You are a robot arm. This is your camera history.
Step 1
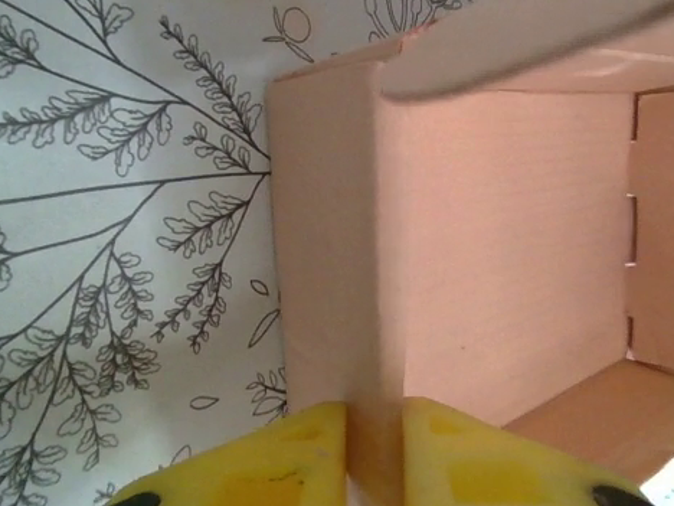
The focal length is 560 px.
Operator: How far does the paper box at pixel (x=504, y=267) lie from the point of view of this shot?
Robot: about 15.6 cm
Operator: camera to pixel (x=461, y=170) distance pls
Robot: about 14.0 cm
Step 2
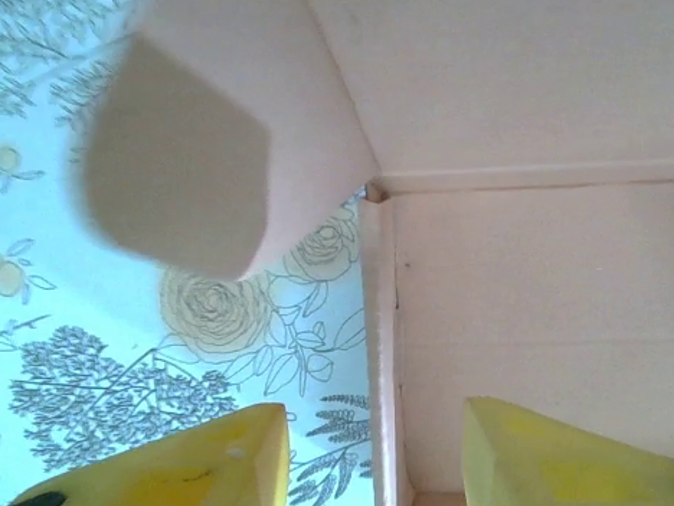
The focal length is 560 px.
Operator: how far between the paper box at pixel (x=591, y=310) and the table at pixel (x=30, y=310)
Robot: about 19.2 cm
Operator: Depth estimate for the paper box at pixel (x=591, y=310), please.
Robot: about 17.0 cm
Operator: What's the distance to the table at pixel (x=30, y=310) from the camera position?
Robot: about 20.7 cm
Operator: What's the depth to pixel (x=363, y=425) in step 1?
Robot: about 9.3 cm
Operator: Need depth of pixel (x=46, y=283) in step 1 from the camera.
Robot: about 8.9 cm
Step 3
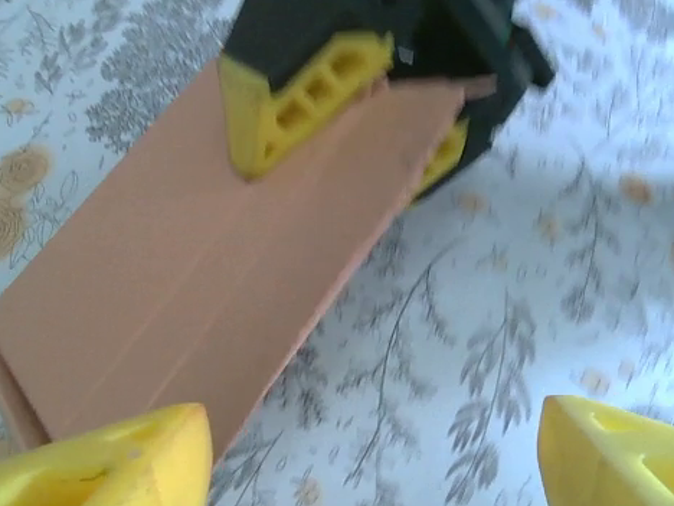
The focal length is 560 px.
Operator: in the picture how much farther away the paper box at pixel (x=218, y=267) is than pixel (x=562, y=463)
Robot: about 8.8 cm
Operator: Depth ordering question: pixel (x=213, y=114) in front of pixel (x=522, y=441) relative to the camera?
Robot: yes
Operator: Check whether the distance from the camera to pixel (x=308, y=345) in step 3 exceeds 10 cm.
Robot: yes
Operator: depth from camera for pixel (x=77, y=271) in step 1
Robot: about 9.2 cm
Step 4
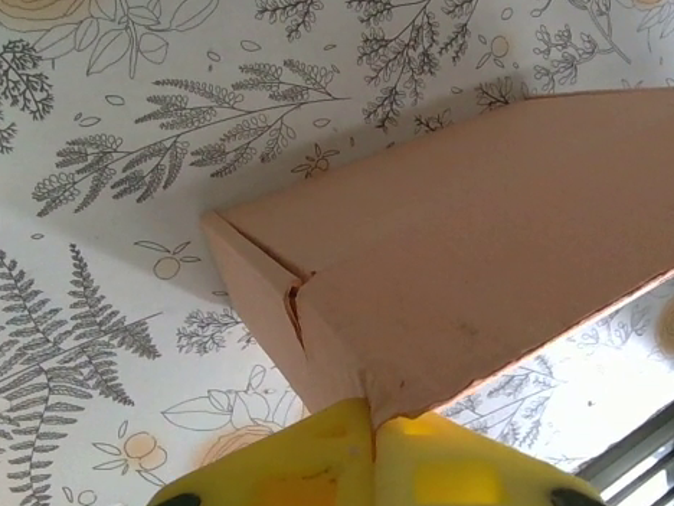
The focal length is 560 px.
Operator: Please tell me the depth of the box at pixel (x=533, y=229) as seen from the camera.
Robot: about 12.0 cm
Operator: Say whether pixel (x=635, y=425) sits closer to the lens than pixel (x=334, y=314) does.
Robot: no
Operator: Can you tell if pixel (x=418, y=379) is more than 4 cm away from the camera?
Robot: yes
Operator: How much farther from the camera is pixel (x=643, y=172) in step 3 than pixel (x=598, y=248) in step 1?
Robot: 15.3 cm
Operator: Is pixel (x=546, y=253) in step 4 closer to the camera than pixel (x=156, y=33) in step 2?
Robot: yes
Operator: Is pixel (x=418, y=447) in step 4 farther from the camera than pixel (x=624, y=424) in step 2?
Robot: no
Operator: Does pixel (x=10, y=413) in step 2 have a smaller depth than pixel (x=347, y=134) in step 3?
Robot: no
